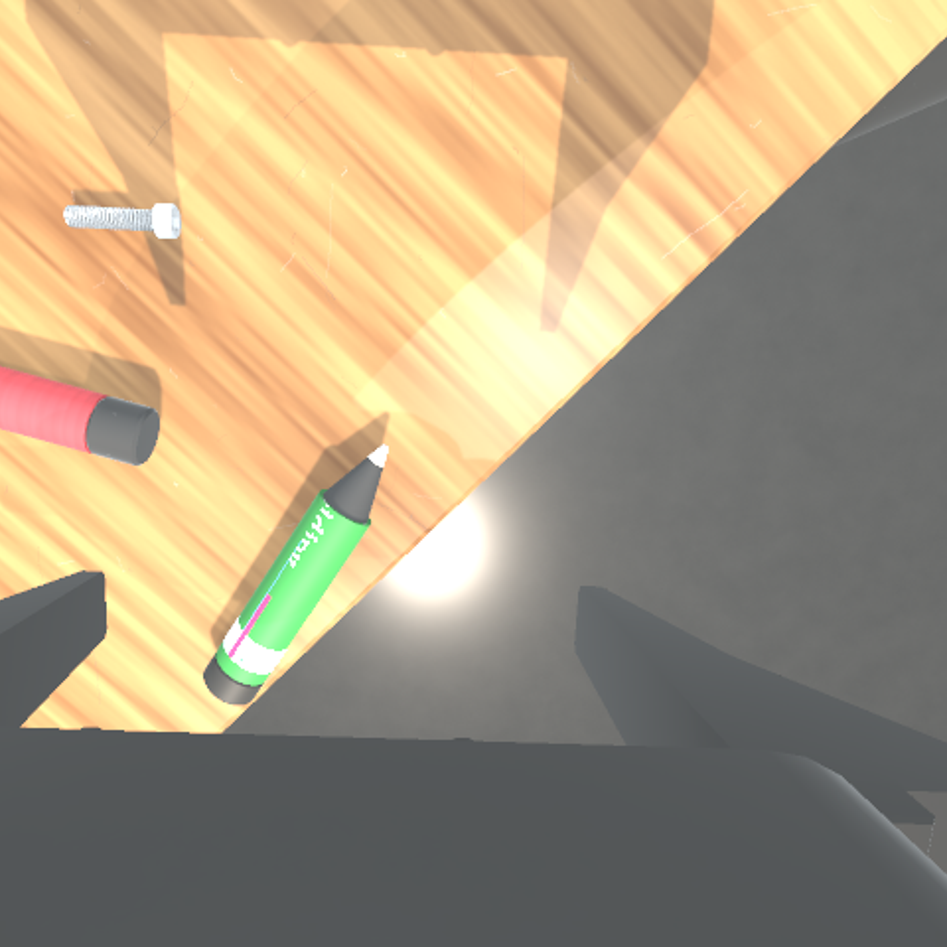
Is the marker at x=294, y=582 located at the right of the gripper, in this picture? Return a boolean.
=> False
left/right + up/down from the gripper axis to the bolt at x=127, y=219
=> 63 mm left, then 89 mm up
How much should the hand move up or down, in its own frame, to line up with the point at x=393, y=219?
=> 90 mm up
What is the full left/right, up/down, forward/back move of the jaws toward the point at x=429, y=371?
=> 21 mm right, then 47 mm up, then 68 mm forward
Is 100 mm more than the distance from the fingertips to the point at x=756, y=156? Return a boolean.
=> False
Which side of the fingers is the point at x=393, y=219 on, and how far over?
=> 10 mm right
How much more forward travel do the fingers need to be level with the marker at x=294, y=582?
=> 56 mm
